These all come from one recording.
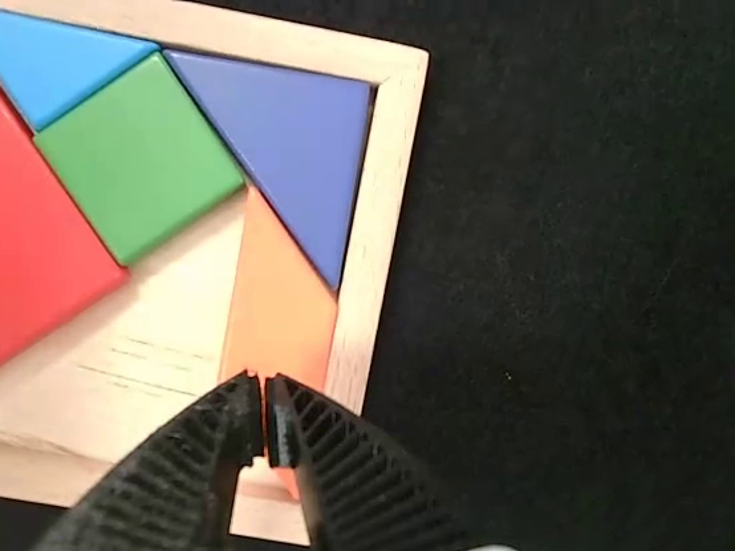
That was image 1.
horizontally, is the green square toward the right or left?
left
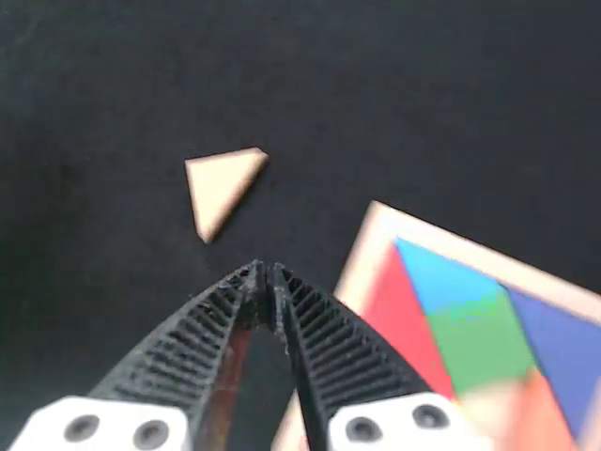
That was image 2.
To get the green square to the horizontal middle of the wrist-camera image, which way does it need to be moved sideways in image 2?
left
